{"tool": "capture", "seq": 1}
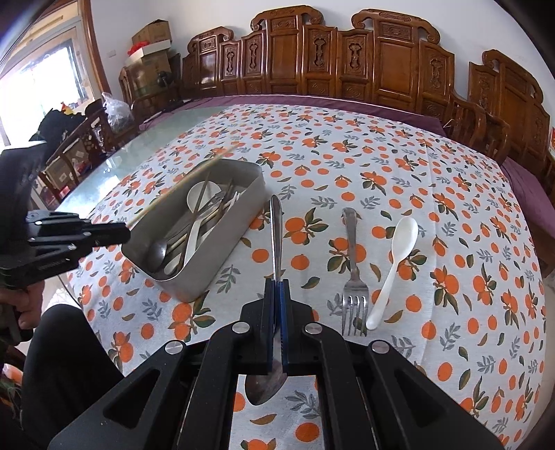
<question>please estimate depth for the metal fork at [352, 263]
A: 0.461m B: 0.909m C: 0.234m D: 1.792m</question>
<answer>C</answer>
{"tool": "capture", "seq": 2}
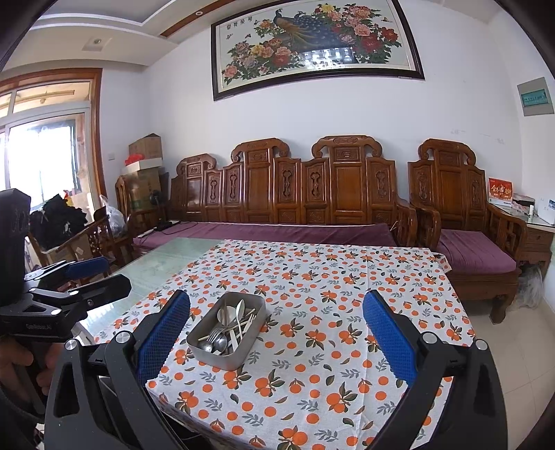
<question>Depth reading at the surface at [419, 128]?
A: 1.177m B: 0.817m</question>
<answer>A</answer>
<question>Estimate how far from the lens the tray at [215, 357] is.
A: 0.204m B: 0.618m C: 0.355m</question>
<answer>C</answer>
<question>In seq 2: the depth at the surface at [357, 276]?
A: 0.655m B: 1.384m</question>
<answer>A</answer>
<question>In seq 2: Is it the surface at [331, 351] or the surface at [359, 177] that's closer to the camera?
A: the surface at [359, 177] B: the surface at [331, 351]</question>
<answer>B</answer>
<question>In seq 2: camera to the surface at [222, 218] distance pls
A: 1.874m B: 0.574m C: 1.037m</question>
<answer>A</answer>
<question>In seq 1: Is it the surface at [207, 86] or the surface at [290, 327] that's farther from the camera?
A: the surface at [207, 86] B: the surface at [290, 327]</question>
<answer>A</answer>
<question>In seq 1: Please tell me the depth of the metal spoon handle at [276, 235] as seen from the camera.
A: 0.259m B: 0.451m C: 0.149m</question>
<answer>C</answer>
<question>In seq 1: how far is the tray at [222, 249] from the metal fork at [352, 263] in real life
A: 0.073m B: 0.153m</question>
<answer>B</answer>
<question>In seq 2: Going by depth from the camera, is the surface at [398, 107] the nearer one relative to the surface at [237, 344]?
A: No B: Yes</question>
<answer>A</answer>
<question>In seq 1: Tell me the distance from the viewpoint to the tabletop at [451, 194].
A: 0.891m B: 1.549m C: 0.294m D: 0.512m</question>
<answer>C</answer>
